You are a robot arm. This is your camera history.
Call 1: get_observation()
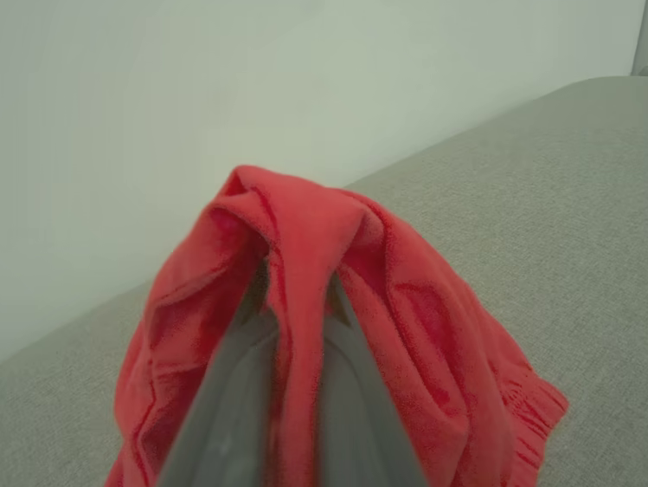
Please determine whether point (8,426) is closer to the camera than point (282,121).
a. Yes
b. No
a. Yes
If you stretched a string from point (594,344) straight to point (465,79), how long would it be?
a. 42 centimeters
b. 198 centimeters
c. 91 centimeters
a. 42 centimeters
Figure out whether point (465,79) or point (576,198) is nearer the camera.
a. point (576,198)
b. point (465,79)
a. point (576,198)
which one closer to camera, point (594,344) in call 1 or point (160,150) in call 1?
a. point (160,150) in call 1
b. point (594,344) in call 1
b. point (594,344) in call 1
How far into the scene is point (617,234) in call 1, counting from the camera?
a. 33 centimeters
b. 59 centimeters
a. 33 centimeters
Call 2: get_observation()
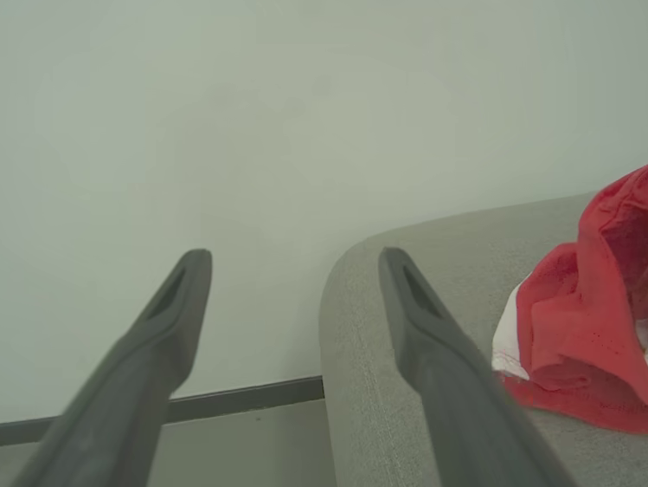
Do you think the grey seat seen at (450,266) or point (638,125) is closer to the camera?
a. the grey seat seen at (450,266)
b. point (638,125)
a. the grey seat seen at (450,266)
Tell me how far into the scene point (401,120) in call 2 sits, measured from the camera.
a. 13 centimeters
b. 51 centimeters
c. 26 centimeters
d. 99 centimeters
b. 51 centimeters
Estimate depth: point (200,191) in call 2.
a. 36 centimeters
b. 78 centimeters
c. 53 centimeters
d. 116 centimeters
c. 53 centimeters
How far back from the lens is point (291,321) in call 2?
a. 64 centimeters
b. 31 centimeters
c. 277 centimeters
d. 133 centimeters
a. 64 centimeters
